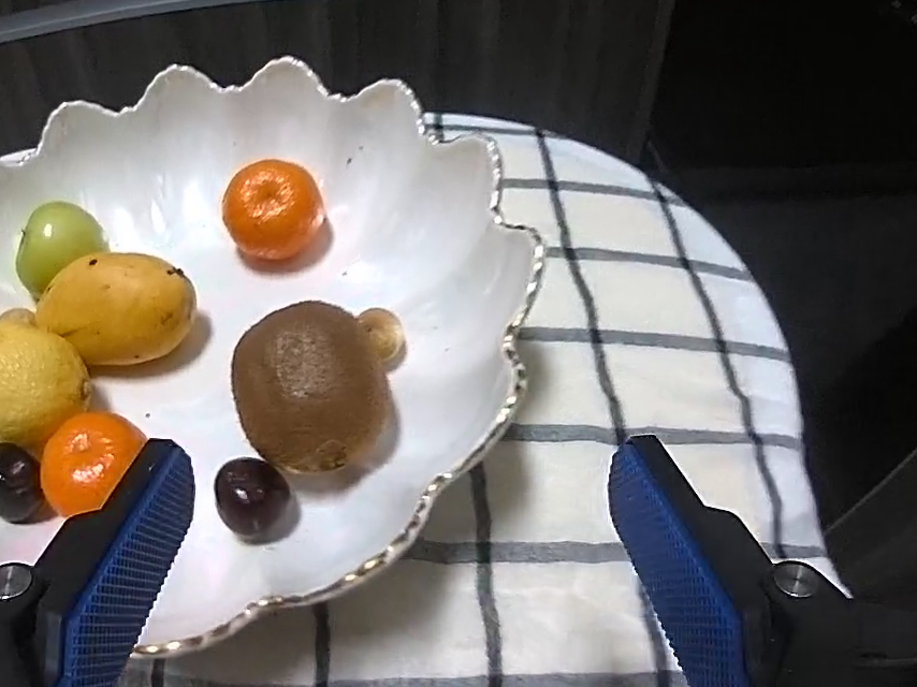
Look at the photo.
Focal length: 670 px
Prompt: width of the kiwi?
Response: 6 centimetres

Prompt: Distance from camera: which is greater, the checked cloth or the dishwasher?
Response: the dishwasher

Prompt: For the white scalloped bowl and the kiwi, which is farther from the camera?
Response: the white scalloped bowl

